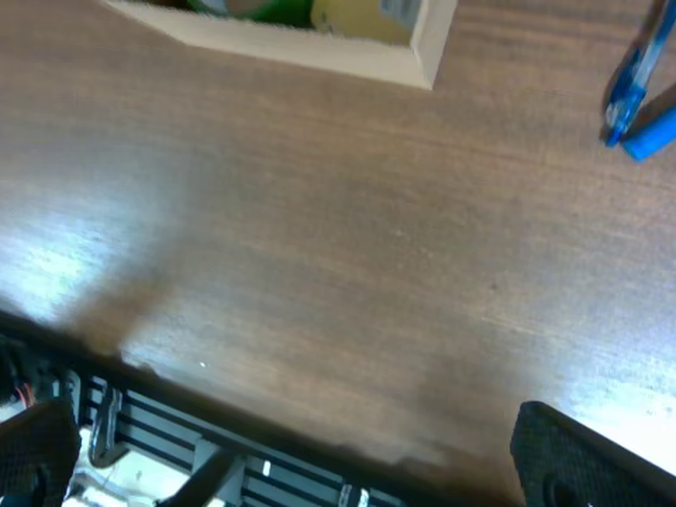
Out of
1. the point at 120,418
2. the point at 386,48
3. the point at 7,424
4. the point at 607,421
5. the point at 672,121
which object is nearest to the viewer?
the point at 7,424

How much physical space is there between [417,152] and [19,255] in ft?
1.299

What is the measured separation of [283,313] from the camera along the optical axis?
14.24 inches

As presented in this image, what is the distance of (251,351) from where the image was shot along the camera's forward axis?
1.229 feet

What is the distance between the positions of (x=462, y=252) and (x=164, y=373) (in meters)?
0.279

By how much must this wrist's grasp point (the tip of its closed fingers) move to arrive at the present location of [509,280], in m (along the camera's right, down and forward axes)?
(0.121, -0.016, 0.220)

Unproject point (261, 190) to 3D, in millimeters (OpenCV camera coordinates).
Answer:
(-60, -48, 349)

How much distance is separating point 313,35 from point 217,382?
289 mm

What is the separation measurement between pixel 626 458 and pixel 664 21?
28.4cm

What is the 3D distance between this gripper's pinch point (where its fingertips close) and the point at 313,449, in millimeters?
307

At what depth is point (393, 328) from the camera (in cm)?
34.0

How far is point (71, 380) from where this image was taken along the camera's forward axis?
39.7 centimetres

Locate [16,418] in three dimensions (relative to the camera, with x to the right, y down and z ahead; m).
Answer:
(-0.055, 0.029, 0.073)

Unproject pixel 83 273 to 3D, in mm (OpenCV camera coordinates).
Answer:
(-240, 19, 409)

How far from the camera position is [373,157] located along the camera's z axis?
0.324 meters

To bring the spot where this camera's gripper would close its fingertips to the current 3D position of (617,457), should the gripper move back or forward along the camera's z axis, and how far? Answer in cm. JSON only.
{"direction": "back", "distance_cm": 2.2}

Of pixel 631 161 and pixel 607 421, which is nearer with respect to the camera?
pixel 631 161

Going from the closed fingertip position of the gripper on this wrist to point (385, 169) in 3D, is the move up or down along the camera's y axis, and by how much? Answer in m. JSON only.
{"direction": "up", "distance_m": 0.093}

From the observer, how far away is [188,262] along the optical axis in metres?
0.377

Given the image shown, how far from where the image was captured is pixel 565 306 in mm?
308

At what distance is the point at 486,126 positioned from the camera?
0.302 meters

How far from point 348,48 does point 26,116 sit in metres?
0.337

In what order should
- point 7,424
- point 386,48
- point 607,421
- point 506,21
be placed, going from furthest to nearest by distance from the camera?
point 607,421, point 506,21, point 386,48, point 7,424

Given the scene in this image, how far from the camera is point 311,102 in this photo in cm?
32.8

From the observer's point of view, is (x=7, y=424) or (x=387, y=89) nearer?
(x=7, y=424)

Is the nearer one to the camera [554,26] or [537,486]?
[537,486]

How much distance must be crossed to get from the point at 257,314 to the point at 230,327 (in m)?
0.028
